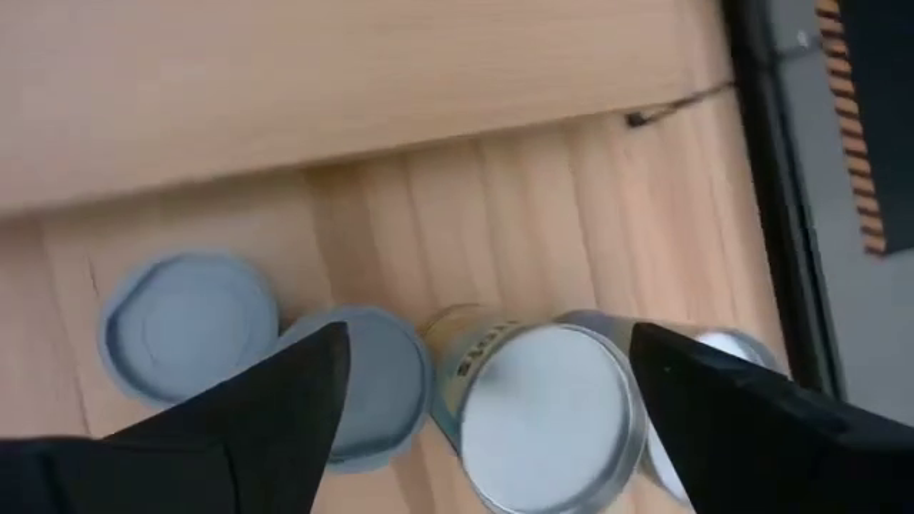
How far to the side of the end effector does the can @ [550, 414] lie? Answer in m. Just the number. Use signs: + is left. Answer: -0.025
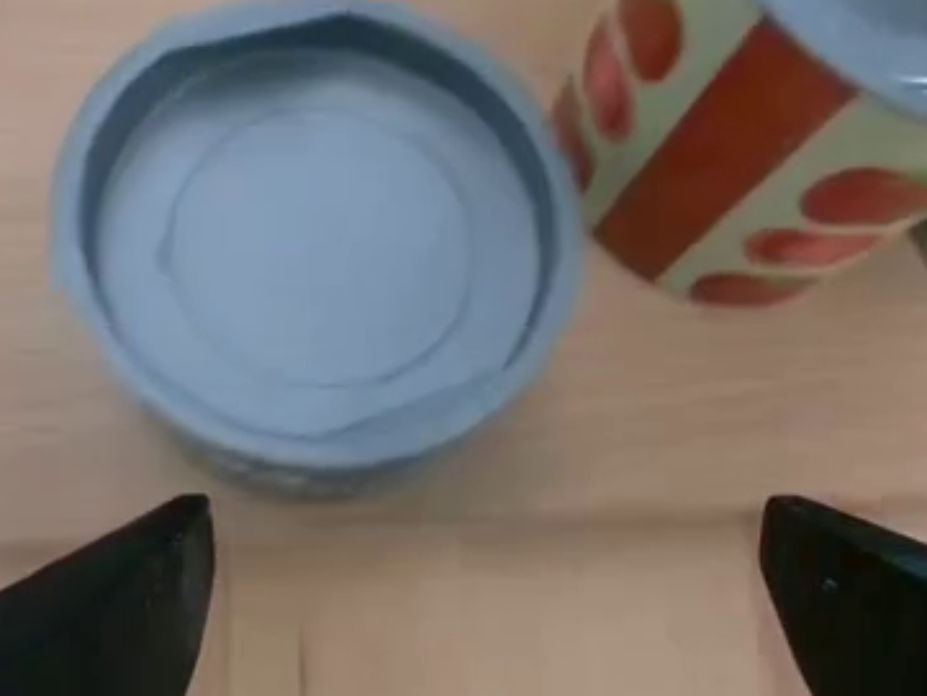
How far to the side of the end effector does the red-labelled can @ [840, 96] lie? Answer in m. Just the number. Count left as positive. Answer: -0.036
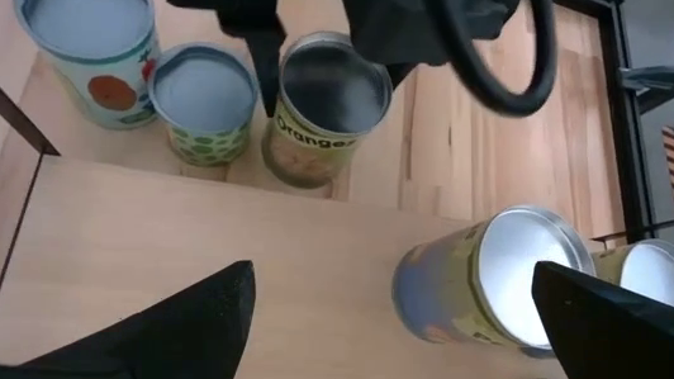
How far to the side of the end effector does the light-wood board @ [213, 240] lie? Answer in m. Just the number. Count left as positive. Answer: +0.099
